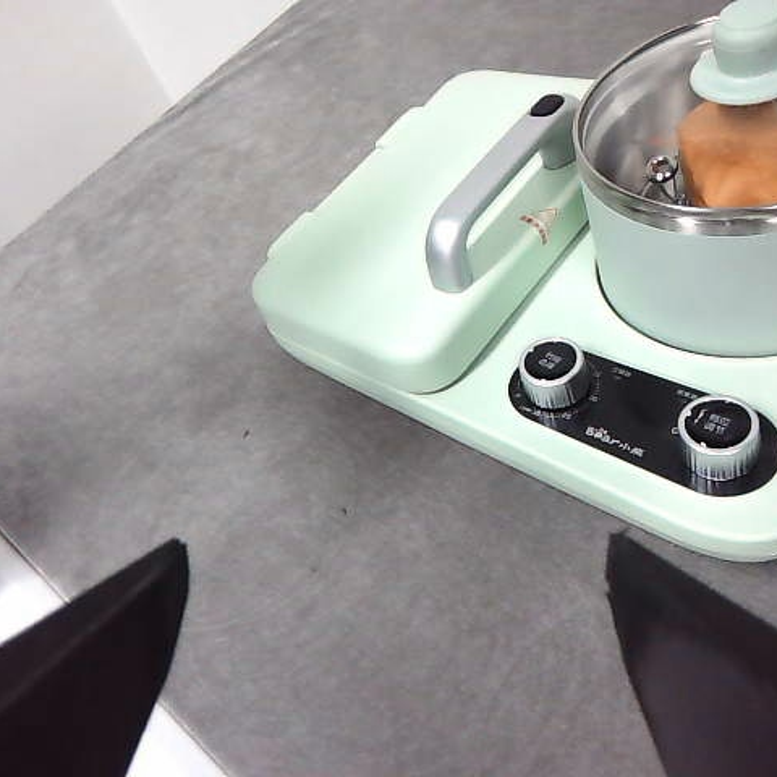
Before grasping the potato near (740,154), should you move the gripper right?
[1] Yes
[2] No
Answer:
[1]
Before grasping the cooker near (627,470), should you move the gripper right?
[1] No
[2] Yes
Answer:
[2]
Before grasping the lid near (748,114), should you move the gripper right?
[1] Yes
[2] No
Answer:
[1]
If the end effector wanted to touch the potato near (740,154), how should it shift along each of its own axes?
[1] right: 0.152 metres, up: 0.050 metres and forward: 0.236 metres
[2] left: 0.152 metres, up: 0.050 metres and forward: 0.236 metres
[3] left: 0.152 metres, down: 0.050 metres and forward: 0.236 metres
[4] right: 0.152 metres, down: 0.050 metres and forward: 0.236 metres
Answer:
[1]
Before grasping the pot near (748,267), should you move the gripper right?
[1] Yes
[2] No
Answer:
[1]
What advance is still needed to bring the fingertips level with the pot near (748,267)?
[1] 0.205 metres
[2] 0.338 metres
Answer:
[1]
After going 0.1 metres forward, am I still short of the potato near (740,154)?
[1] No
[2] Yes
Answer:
[2]
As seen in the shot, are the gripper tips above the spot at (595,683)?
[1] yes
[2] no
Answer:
[1]
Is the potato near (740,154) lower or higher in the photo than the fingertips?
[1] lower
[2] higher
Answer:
[2]
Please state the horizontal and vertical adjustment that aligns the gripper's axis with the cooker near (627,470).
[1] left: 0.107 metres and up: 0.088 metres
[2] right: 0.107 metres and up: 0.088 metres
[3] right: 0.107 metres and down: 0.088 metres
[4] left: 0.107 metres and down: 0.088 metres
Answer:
[3]
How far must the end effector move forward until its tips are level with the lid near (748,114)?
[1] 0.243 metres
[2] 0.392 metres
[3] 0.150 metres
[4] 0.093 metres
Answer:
[1]
